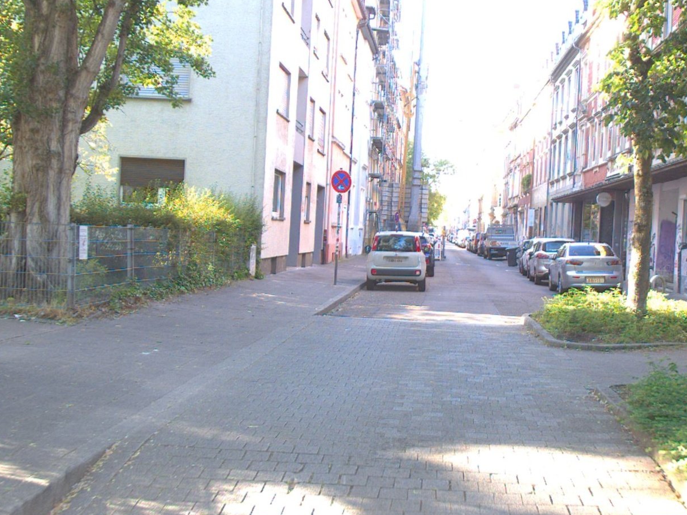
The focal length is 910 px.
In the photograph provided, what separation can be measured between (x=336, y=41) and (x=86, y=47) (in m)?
21.5

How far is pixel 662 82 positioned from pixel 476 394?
25.1ft

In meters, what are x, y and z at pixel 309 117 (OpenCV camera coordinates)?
(-1.14, -4.50, 30.82)

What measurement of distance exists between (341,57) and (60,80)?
2529 cm

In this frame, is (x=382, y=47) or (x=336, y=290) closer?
(x=336, y=290)

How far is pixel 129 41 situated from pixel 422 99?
4316cm

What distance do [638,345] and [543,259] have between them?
19.8 metres

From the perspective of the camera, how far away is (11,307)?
12.0 m

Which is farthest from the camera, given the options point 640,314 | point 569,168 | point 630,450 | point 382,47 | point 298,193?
point 382,47

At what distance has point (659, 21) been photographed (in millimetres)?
14481

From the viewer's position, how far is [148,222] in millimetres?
16060

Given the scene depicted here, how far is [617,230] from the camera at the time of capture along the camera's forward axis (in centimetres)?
3625

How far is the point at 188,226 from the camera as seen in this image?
16783mm

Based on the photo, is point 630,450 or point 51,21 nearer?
point 630,450

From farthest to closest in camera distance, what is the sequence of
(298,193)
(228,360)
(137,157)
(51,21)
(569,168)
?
(569,168), (298,193), (137,157), (51,21), (228,360)

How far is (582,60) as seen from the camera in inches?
1947

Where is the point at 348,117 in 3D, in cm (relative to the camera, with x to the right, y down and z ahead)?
(24, -639, 4373)

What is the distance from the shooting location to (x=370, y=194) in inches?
2314

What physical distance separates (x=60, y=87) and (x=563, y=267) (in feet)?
53.9

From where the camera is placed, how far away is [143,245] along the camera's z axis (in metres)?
15.5

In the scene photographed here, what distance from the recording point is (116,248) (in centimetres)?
1593

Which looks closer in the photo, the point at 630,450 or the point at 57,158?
the point at 630,450

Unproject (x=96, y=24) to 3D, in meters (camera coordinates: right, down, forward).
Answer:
(-4.28, -3.87, 15.95)
